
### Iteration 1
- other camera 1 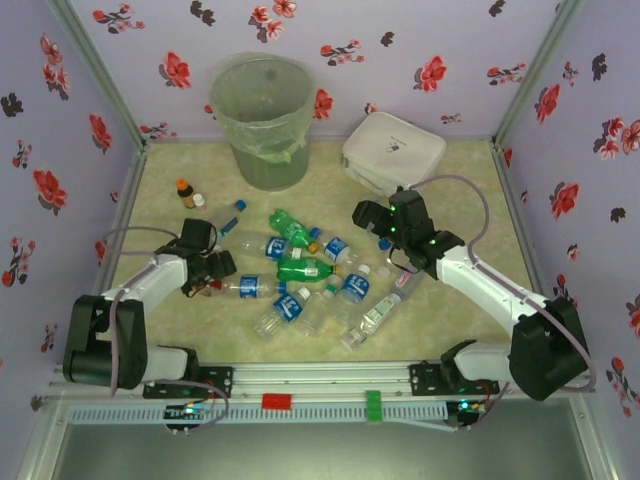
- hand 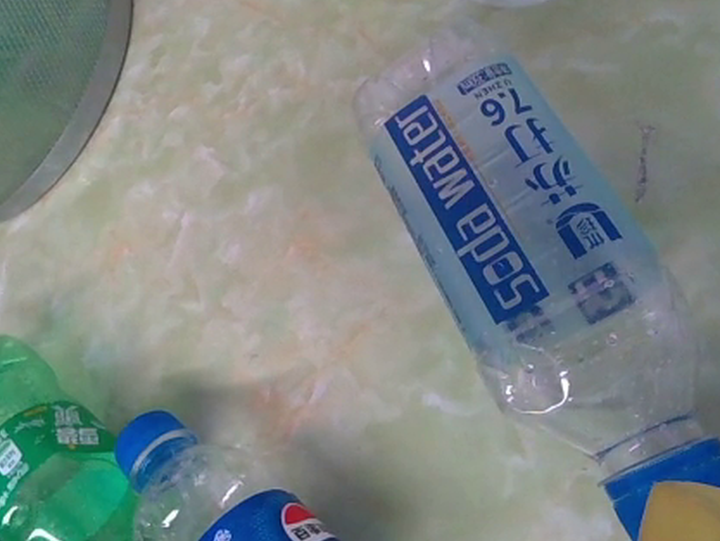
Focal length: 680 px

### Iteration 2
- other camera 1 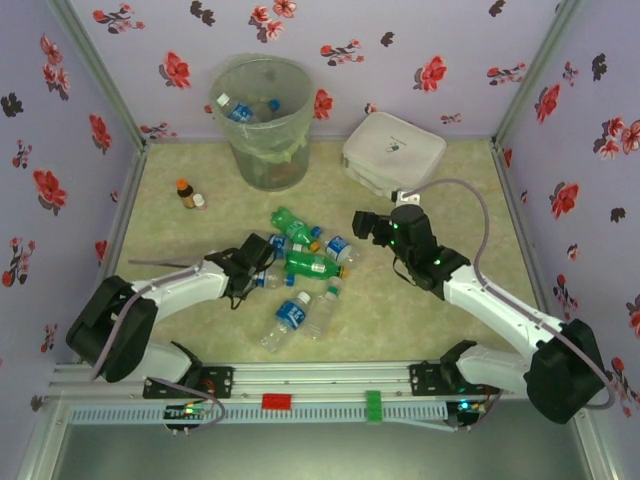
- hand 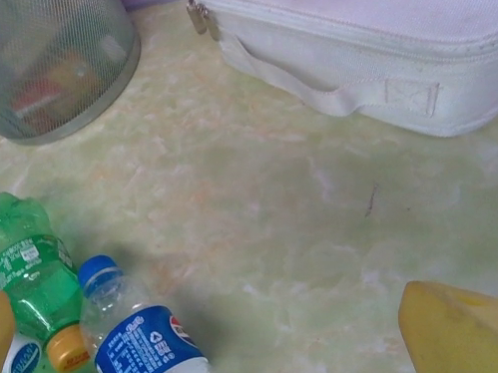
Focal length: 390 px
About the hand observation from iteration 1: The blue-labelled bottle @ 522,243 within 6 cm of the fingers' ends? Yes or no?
No.
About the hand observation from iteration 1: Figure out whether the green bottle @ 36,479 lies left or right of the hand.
Left.
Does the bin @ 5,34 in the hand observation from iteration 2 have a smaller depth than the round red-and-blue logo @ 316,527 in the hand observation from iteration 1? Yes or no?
No.
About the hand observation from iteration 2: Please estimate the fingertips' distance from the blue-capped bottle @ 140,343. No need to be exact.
15 cm.
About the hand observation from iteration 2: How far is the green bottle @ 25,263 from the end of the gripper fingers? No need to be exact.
23 cm.
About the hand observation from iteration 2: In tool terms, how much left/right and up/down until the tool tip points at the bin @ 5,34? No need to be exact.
Left: 16 cm / up: 3 cm.
